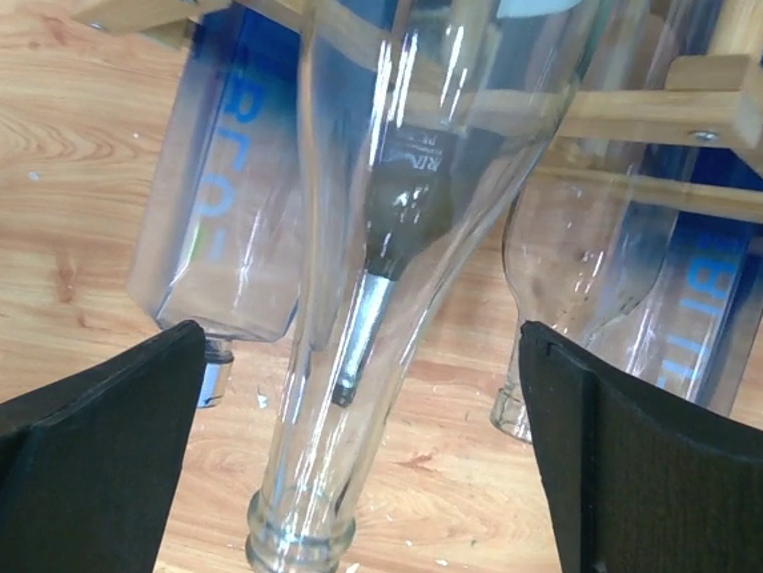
In the camera image, which side of the blue bottle @ (717, 289) is the hand on: right or left?
=> left
Based on the image, should the gripper go right or left to steer clear of the blue-tinted square bottle @ (224, 196)?
=> right
To put the blue bottle @ (717, 289) at the blue-tinted square bottle @ (224, 196), which way in the frame must it move? Answer with up or down.
=> up
